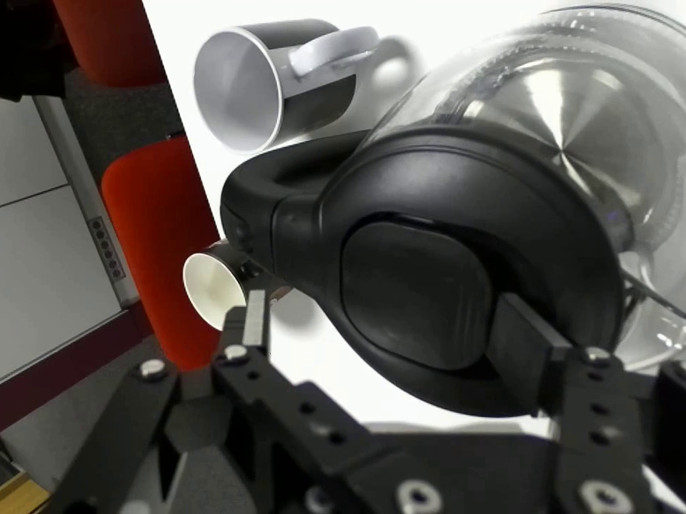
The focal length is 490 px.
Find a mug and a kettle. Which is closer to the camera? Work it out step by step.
Mug: pixel (251, 97), depth ≈ 39.2 cm
Kettle: pixel (534, 183), depth ≈ 14.5 cm
Comparison: 14.5 < 39.2
Closer to the camera: kettle
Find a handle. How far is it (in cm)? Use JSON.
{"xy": [343, 47], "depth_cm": 31.5}
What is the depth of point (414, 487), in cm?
7.4
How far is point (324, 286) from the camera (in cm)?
21.0
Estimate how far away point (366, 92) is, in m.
0.392
